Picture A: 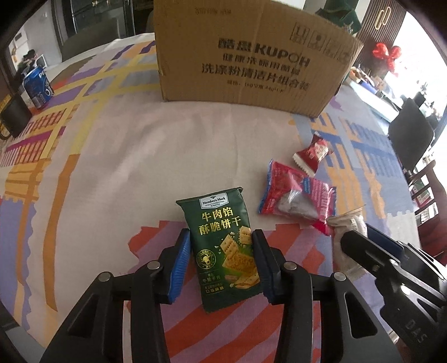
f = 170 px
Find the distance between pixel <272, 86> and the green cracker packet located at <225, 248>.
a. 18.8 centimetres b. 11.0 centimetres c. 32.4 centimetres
a. 18.8 centimetres
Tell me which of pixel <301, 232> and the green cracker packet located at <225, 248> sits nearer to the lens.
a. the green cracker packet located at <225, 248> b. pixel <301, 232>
a. the green cracker packet located at <225, 248>
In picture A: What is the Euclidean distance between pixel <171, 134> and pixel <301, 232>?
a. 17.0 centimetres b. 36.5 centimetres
a. 17.0 centimetres
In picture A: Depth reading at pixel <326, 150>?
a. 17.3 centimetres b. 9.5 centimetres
a. 17.3 centimetres
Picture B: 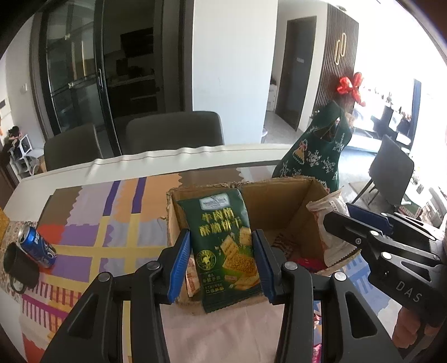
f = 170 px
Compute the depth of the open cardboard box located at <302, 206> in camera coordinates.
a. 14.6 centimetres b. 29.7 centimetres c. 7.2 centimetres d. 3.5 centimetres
b. 29.7 centimetres
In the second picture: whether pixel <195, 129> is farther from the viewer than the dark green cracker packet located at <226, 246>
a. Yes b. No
a. Yes
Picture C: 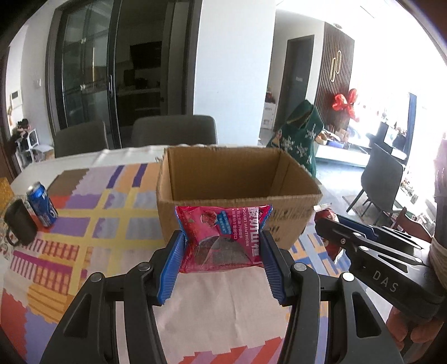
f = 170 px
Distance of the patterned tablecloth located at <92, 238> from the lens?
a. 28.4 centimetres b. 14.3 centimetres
a. 28.4 centimetres
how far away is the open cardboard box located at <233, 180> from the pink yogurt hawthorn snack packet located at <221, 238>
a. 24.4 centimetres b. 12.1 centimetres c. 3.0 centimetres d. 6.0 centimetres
a. 24.4 centimetres
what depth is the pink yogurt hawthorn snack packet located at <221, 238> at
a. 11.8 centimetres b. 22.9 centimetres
a. 11.8 centimetres
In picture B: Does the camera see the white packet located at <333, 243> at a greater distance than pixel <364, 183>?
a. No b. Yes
a. No
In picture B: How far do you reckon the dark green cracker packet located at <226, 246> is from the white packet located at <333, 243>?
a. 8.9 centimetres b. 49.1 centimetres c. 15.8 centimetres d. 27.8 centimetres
a. 8.9 centimetres
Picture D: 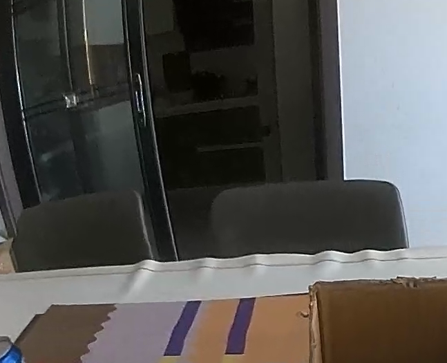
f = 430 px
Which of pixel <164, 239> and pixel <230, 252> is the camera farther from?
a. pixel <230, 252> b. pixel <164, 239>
b. pixel <164, 239>
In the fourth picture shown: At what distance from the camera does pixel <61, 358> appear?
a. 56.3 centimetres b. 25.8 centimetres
a. 56.3 centimetres
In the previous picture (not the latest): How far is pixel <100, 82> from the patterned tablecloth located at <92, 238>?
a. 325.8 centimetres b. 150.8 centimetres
a. 325.8 centimetres
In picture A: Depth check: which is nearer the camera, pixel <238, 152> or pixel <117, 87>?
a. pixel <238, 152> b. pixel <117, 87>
a. pixel <238, 152>
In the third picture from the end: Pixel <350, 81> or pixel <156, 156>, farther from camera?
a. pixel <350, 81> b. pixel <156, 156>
a. pixel <350, 81>
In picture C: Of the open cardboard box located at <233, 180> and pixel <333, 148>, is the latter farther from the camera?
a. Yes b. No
a. Yes
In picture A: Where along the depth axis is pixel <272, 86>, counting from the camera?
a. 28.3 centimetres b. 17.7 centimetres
b. 17.7 centimetres
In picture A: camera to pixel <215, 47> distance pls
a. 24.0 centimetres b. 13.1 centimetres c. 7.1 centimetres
b. 13.1 centimetres
